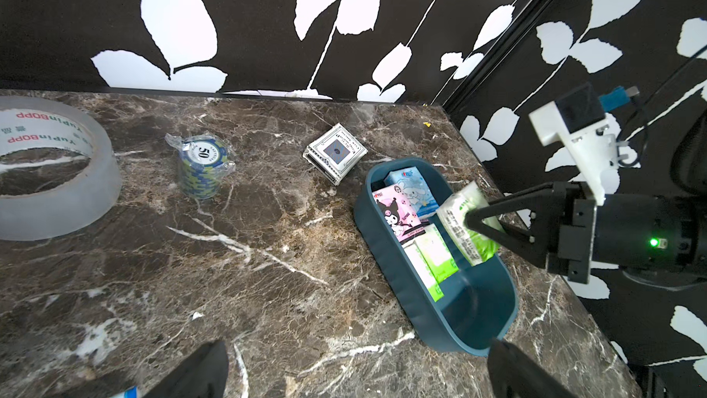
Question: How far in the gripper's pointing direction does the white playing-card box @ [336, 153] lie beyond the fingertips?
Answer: about 32.1 cm

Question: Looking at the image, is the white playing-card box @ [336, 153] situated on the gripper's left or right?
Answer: left

